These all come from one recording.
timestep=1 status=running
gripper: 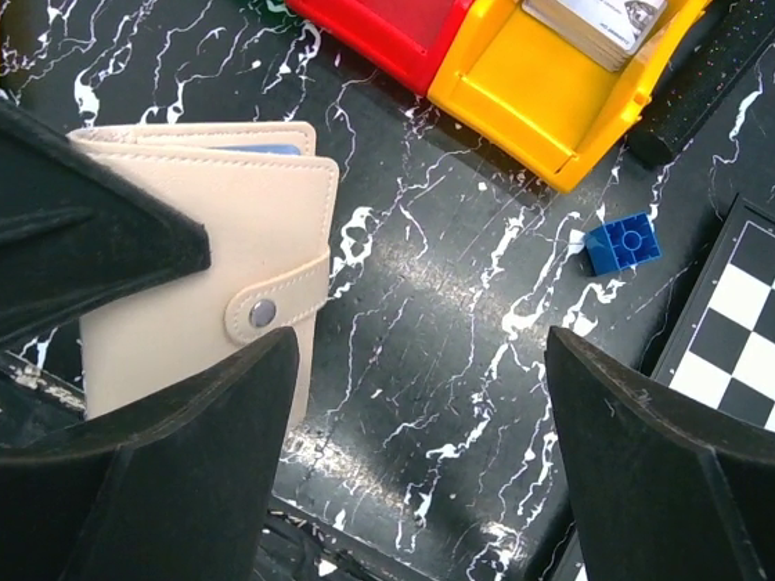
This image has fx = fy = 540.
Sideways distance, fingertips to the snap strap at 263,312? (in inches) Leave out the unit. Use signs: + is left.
2.0
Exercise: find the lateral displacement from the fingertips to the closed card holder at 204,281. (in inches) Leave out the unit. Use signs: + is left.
2.6
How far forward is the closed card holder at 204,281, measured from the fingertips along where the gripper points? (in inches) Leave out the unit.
0.8
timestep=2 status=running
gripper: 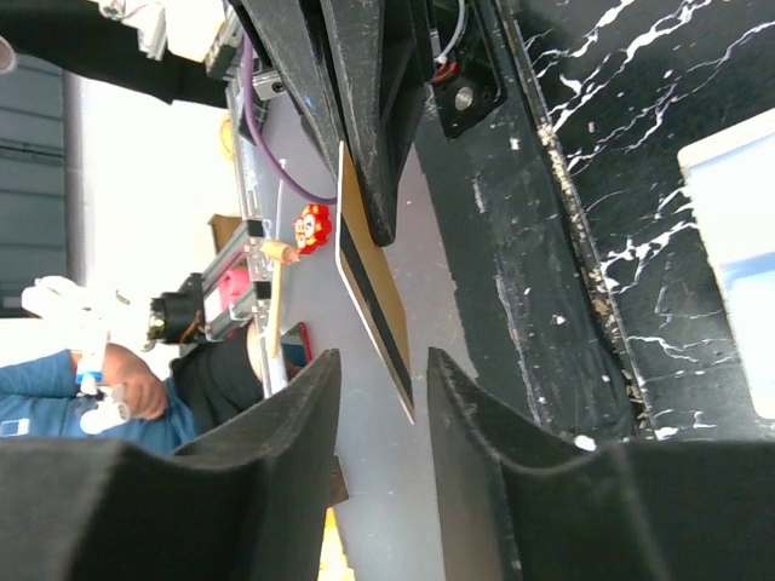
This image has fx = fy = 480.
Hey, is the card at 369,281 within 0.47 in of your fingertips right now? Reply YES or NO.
NO
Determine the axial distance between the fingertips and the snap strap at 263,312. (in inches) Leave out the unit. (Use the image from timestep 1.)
0.9
